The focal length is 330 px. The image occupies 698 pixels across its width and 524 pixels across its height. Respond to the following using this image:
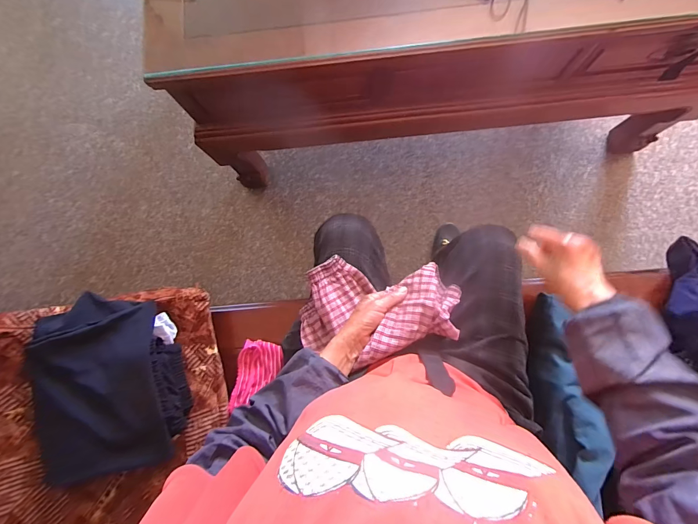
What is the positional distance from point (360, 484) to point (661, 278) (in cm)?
72.9

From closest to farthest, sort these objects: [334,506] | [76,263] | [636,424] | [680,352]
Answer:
[334,506] < [636,424] < [680,352] < [76,263]

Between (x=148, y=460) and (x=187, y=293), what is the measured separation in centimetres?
28.0

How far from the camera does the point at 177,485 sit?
0.311m

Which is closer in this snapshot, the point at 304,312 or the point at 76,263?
the point at 304,312

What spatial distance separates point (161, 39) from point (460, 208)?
0.892 meters

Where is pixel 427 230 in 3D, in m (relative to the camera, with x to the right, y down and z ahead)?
(0.256, -0.104, 1.064)

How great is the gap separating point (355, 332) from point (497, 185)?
85.7cm

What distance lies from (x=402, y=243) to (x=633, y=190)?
29.36 inches

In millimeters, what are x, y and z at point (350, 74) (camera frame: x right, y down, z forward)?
(3, -386, 668)

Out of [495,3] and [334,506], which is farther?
[495,3]

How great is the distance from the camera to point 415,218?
42.19 inches

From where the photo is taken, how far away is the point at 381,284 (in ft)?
1.940

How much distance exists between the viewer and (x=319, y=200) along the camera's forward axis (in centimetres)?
109.5

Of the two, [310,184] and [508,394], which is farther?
[310,184]

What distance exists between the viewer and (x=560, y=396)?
1.725ft

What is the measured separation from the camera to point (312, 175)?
3.673ft

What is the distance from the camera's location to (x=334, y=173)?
112.8 cm

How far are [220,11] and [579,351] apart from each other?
0.790 metres

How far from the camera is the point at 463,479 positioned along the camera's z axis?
227mm

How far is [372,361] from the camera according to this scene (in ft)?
1.573

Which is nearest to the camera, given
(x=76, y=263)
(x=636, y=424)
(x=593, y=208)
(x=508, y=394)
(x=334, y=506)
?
(x=334, y=506)

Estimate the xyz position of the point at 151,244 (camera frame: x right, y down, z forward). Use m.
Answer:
(-0.681, -0.061, 1.120)
